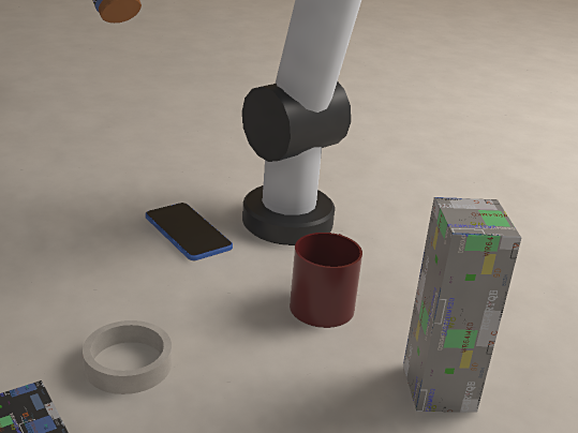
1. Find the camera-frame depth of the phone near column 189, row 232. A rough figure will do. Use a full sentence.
The phone near column 189, row 232 appears at a camera distance of 106 cm.
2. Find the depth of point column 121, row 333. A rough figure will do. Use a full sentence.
Point column 121, row 333 appears at a camera distance of 84 cm.
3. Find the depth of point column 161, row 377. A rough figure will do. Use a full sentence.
Point column 161, row 377 appears at a camera distance of 80 cm.
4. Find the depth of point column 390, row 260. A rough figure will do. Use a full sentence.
Point column 390, row 260 appears at a camera distance of 104 cm.
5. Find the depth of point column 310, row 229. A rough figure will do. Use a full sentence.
Point column 310, row 229 appears at a camera distance of 105 cm.
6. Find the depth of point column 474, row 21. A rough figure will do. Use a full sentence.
Point column 474, row 21 appears at a camera distance of 229 cm.
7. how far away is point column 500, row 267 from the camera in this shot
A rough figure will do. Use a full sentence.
Point column 500, row 267 sits 70 cm from the camera.
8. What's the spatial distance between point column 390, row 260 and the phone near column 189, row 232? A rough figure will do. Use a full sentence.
The phone near column 189, row 232 lies at a distance from point column 390, row 260 of about 28 cm.
